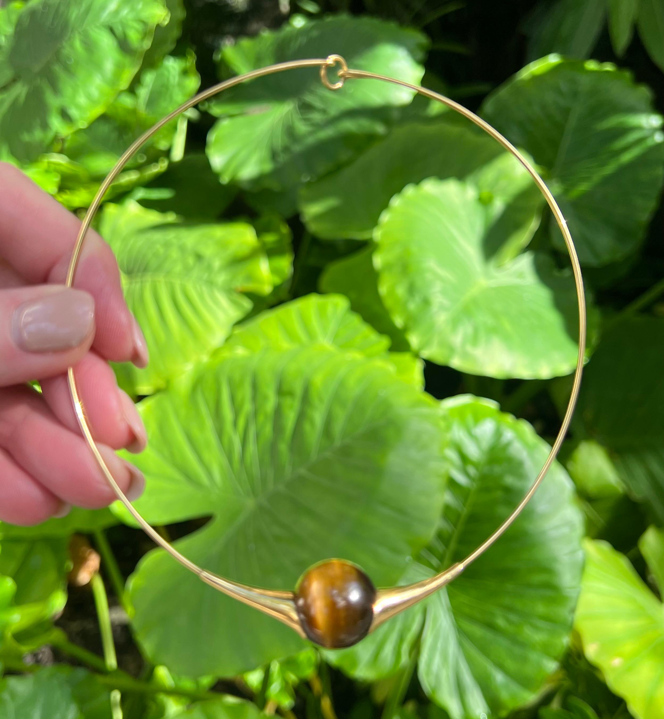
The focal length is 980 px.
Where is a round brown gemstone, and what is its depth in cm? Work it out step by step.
Pixel: (335, 603)
Edge pixels: (331, 559), (339, 648)
Apparent size = √((339 - 331)² + (648 - 559)²) = 89 px
Actual size ≈ 2.1 cm
Depth = focal length · actual size / apparent size = 980 · 2.1 / 89 = 23.1 cm
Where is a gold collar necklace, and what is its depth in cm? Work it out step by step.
Pixel: (334, 581)
Edge pixels: (334, 54), (338, 645)
Apparent size = √((338 - 334)² + (645 - 54)²) = 591 px
Actual size ≈ 14.2 cm
Depth = focal length · actual size / apparent size = 980 · 14.2 / 591 = 23.5 cm
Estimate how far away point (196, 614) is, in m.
0.306
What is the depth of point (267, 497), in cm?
32.4
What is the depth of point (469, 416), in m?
0.333
